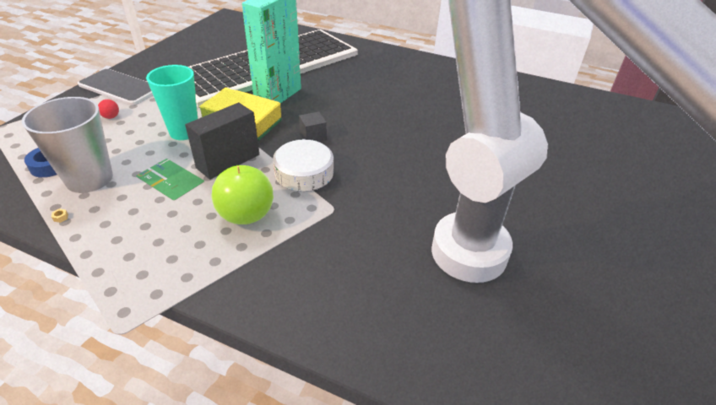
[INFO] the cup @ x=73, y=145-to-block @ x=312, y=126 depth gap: 14.6 centimetres.
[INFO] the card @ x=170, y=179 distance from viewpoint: 67.8 centimetres.
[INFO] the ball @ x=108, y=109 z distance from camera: 76.9 centimetres.
